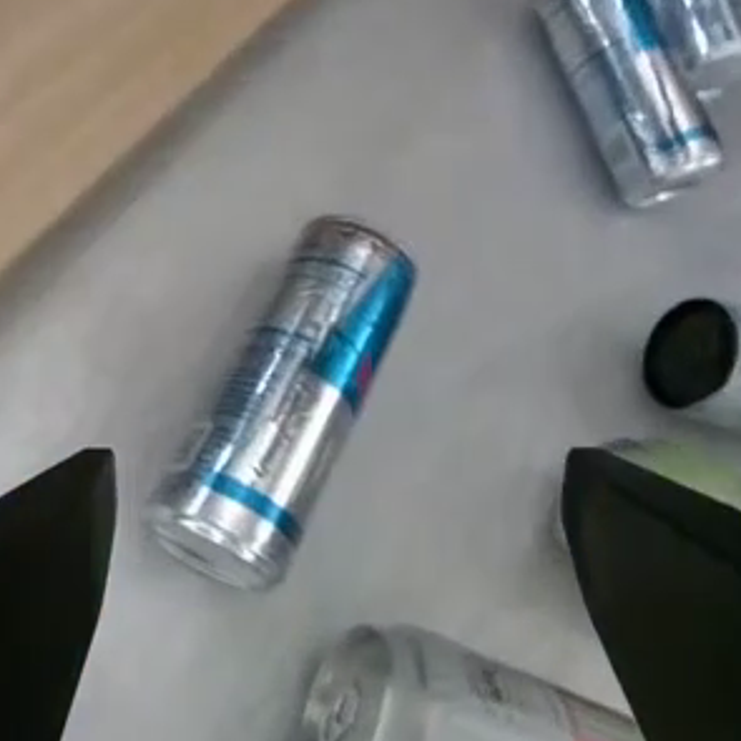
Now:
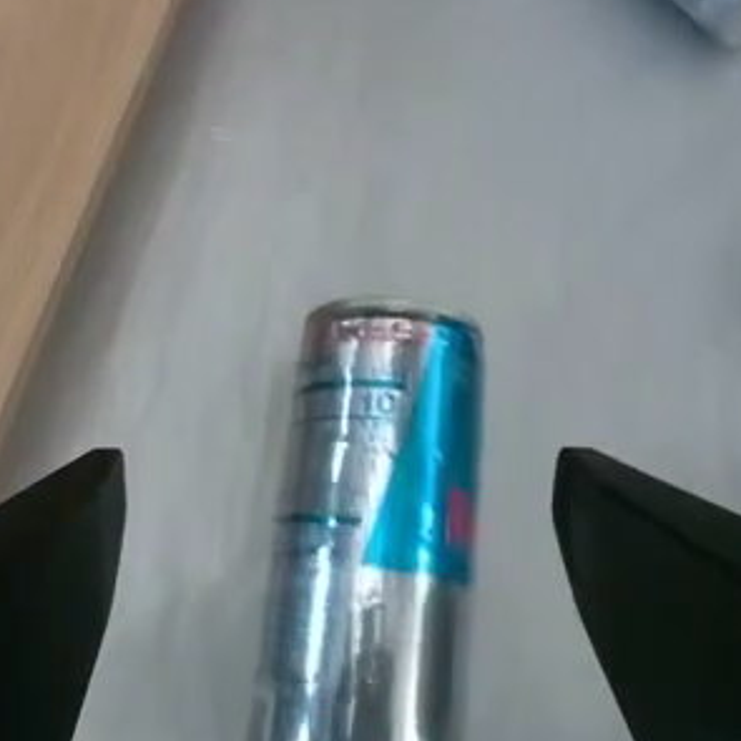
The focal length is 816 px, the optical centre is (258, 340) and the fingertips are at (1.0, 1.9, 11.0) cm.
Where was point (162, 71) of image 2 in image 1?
[261, 39]
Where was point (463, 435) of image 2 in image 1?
[387, 326]
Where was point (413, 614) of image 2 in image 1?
[323, 406]
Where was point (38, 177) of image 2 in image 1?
[180, 46]
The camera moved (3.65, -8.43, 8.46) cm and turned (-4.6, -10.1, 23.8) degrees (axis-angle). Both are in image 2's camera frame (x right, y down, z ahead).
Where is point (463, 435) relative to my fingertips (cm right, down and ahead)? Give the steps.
Same point in image 1: (387, 326)
Lens distortion: small
Corrected for the turn = (387, 326) rotated by (4.6, 10.1, -23.8) degrees = (506, 176)
Shift in y = 176 − 435 = -259 px
Pixels from centre = 176 − 340 = -164 px
Depth = (focal length × move down − pixels from centre × move ahead) / shift = (816 × (-8.43) − (-164) × 8.46) / (-259) = (-6878.88 − (-1387.44)) / (-259) = -5491.44 / (-259) = 21.2 cm
Right of the camera = (x − centre x) × depth / focal length = (463 − 258) × 21.2 / 816 = 5.3 cm
Down from the camera = (y − centre y) × depth / focal length = (435 − 340) × 21.2 / 816 = 2.5 cm
From the fingertips = (right, down, depth) − fingertips = (5.3, 2.5, 21.2) − (1.0, 1.9, 11.0) = (4.3, 0.6, 10.2) cm
Between the fingers? no
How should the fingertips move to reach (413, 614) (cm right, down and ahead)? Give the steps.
Same point in image 1: (323, 406)
Lens distortion: small
Corrected for the turn = (323, 406) rotated by (4.6, 10.1, -23.8) degrees = (475, 280)
Shift in y = 280 − 614 = -334 px
Pixels from centre = 280 − 340 = -60 px
Depth = (focal length × move down − pixels from centre × move ahead) / shift = (816 × (-8.43) − (-60) × 8.46) / (-334) = (-6878.88 − (-507.6)) / (-334) = -6371.28 / (-334) = 19.1 cm
Right of the camera = (x − centre x) × depth / focal length = (413 − 258) × 19.1 / 816 = 3.6 cm
Down from the camera = (y − centre y) × depth / focal length = (614 − 340) × 19.1 / 816 = 6.4 cm
From the fingertips = (right, down, depth) − fingertips = (3.6, 6.4, 19.1) − (1.0, 1.9, 11.0) = (2.6, 4.5, 8.1) cm
Between the fingers? no
